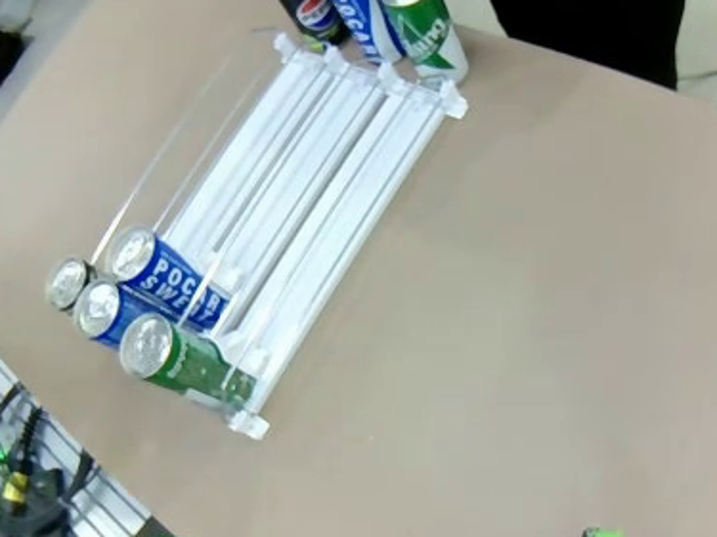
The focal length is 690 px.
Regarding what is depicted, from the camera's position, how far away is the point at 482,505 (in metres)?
0.520

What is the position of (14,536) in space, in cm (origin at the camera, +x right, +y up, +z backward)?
(-48.7, -36.0, -84.0)

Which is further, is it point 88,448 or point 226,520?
point 88,448

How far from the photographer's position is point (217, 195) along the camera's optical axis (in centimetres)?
74.1

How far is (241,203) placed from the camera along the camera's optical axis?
2.371 feet

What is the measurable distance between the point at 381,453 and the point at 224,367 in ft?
0.497

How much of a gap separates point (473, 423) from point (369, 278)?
167 millimetres

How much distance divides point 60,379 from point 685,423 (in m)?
0.650

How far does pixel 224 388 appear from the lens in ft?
1.929

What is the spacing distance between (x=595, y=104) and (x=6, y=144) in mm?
851

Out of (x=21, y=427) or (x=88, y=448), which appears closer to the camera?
(x=88, y=448)

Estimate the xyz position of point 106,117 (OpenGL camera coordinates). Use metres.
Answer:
(-0.343, 0.208, -0.892)

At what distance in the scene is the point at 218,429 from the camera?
2.092ft

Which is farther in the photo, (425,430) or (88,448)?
(88,448)

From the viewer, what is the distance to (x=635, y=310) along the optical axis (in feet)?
1.753

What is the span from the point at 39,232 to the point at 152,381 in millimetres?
447

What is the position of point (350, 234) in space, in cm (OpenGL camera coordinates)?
(-0.7, 3.3, -65.5)

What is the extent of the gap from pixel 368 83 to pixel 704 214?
14.43 inches

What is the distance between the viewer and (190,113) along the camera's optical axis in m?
0.822

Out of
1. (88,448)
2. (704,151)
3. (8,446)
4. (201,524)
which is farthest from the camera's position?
(8,446)

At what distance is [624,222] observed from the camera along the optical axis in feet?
1.858

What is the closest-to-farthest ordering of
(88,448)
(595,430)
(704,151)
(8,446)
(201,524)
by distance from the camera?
(595,430), (704,151), (201,524), (88,448), (8,446)

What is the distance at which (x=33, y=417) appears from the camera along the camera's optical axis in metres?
0.918
